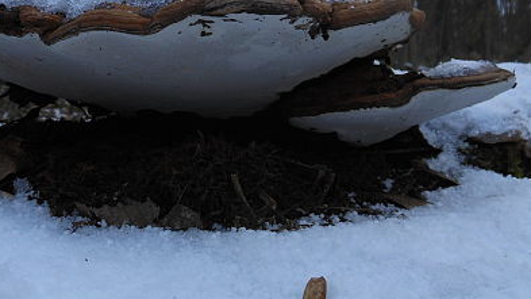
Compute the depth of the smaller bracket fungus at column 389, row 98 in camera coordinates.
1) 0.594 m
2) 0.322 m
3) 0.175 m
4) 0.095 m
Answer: 2)
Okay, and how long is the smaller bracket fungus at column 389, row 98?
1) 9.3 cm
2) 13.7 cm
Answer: 2)
